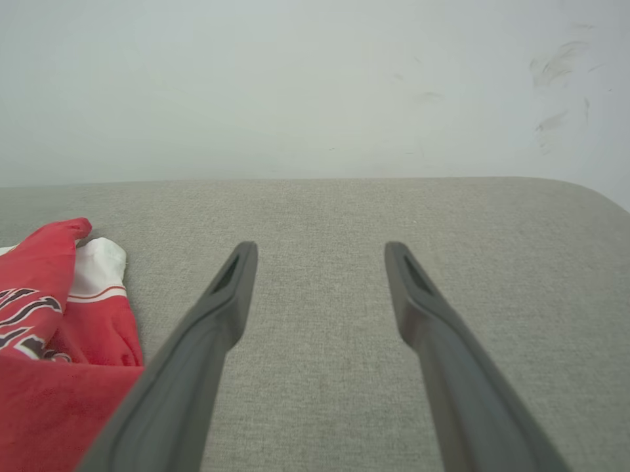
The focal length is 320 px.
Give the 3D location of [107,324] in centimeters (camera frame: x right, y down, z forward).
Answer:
(-14.1, 6.0, 21.6)

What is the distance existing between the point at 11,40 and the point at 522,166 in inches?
35.02

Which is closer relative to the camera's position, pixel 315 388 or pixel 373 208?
pixel 315 388

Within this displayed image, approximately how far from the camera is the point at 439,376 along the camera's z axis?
6.8 centimetres

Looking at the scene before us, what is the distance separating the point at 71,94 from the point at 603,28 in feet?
2.774

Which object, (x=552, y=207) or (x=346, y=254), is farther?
(x=552, y=207)

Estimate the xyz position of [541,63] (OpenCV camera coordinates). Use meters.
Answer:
(0.343, -0.261, 0.465)

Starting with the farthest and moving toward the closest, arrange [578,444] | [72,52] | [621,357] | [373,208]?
[72,52]
[373,208]
[621,357]
[578,444]

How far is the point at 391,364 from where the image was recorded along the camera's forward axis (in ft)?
0.660

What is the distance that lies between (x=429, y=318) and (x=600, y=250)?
318 mm

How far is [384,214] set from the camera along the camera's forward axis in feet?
1.116

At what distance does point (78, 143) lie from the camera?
0.586 m

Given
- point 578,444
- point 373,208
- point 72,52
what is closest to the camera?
point 578,444

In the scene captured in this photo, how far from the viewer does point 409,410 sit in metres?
0.180

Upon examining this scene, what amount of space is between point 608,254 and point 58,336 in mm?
443

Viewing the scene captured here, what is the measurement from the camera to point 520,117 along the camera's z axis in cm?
51.3

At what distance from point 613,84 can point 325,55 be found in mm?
456

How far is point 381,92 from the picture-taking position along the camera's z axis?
507mm

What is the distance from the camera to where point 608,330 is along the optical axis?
0.215 metres

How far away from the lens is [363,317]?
230 mm

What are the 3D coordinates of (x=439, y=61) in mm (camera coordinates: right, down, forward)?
(189, -266, 476)

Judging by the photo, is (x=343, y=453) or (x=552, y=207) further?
(x=552, y=207)

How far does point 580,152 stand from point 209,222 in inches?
24.60
